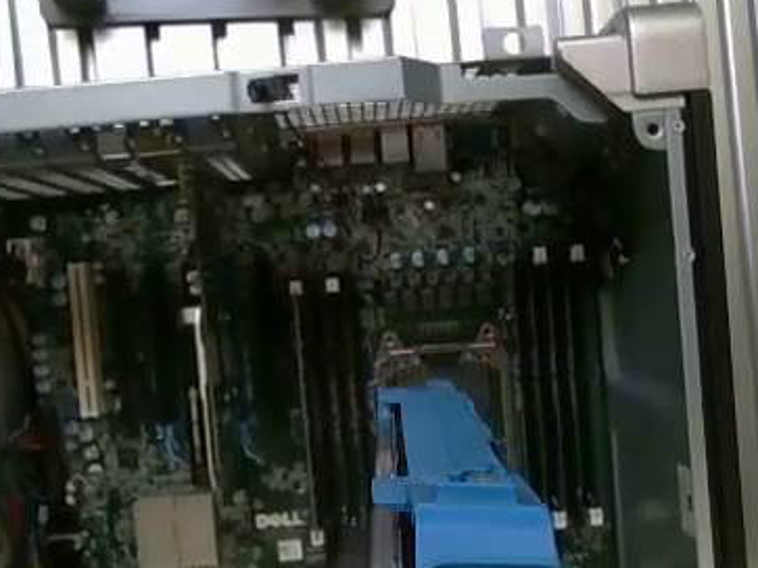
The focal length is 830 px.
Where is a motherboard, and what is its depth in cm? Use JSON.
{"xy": [222, 314], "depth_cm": 44.0}
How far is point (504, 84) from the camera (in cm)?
33.3
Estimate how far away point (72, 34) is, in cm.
48.0
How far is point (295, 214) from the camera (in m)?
0.468
